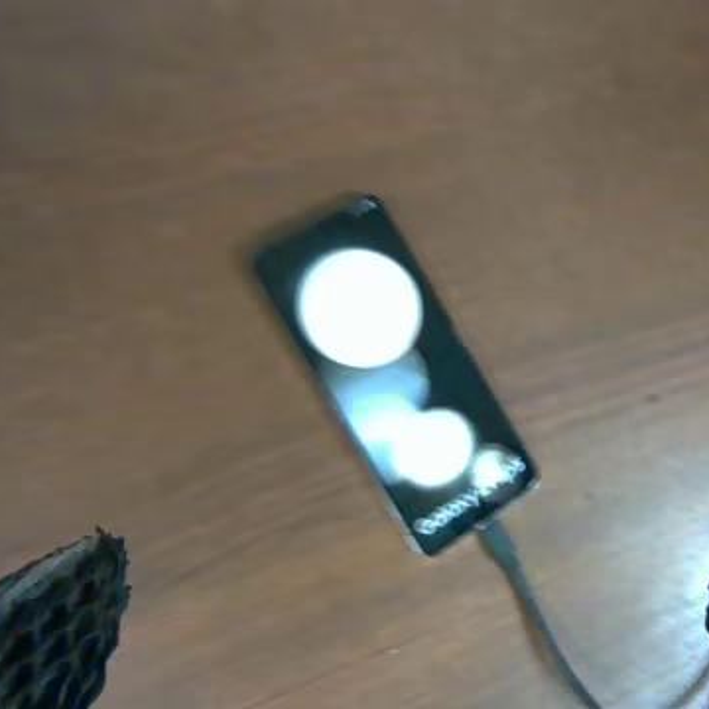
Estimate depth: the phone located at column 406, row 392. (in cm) around 31 cm
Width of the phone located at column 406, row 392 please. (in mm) around 70 mm
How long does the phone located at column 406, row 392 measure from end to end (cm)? around 17 cm
